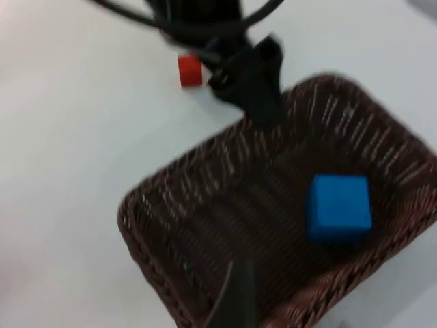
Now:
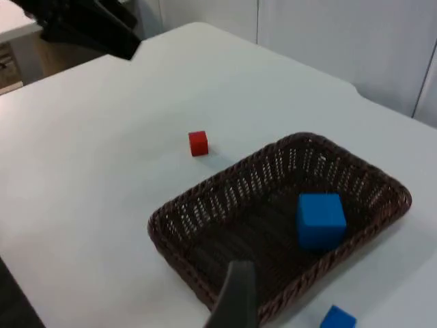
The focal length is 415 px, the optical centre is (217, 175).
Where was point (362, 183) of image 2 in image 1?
[397, 153]
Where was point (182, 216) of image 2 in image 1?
[164, 196]
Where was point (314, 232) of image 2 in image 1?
[329, 229]
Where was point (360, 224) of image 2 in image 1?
[384, 204]
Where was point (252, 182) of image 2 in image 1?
[256, 144]
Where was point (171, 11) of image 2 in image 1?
out of view
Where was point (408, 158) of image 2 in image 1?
out of view
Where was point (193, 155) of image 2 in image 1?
[183, 86]
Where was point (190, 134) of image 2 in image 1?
[179, 58]
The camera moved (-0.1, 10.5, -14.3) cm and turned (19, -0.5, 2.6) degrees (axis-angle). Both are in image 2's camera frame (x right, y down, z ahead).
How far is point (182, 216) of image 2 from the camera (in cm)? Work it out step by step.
In image 1: (164, 196)
Lens distortion: small
With the camera's turn undone = (164, 196) rotated by (-19, 0.5, -2.6) degrees = (168, 344)
Disparity in y = 344 - 216 = 128 px
Pixels from centre = 344 - 175 = 169 px
Depth = (focal length * move down - pixels from centre * move ahead) / disparity = (415 * 10.5 - 169 * (-14.3)) / 128 = (4357.5 - (-2416.7)) / 128 = 6774.2 / 128 = 52.9 cm
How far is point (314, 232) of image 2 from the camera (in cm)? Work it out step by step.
In image 1: (329, 229)
Lens distortion: small
With the camera's turn undone = (329, 229) rotated by (-19, 0.5, -2.6) degrees = (351, 375)
Disparity in y = 375 - 232 = 143 px
Pixels from centre = 375 - 175 = 200 px
Depth = (focal length * move down - pixels from centre * move ahead) / disparity = (415 * 10.5 - 200 * (-14.3)) / 143 = (4357.5 - (-2860)) / 143 = 7217.5 / 143 = 50.5 cm
